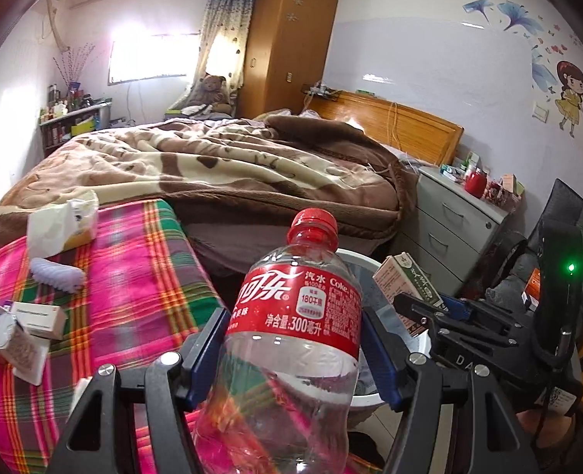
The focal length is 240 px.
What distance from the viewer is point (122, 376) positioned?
0.195 feet

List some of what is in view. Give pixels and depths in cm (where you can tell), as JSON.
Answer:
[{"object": "tissue pack", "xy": [61, 223]}, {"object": "empty clear Coke bottle", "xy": [296, 331]}, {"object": "lilac brush", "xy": [57, 279]}, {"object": "brown blanket", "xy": [227, 169], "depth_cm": 67.3}, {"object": "flat white box", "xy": [36, 318]}, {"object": "foil-lidded cup", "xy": [7, 339]}]

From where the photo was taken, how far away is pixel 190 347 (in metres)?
0.080

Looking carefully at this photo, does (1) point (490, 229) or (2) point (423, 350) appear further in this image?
(1) point (490, 229)

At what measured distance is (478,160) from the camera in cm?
89.5

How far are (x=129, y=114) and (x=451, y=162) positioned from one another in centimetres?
281.8

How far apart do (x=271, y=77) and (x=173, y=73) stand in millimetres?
1149

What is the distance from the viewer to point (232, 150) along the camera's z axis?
762 mm

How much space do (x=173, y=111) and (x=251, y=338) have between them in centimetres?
247.6

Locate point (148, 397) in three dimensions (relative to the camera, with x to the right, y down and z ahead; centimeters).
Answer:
(-4.4, 4.8, 5.0)

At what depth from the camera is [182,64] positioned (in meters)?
1.825

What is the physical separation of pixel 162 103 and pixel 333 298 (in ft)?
9.019

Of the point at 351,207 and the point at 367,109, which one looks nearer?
the point at 351,207

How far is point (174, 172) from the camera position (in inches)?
26.65

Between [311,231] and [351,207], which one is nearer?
[311,231]

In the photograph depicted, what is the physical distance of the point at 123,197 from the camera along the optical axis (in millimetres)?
482

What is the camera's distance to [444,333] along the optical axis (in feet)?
0.363

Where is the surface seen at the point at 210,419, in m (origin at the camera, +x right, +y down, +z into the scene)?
(-0.030, 0.066, 0.065)
